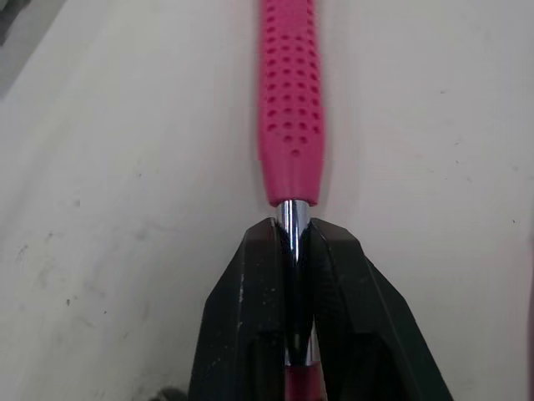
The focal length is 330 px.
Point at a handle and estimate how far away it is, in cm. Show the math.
Pixel: (289, 119)
Endpoints: (259, 103), (320, 103)
Size in pixels = 320 - 259 = 61 px
Actual size ≈ 2.0 cm
Depth = focal length · actual size / size in pixels = 330 · 2.0 / 61 = 10.8 cm
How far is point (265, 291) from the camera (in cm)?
6.4
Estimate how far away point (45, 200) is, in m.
0.107
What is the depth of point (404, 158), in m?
0.111
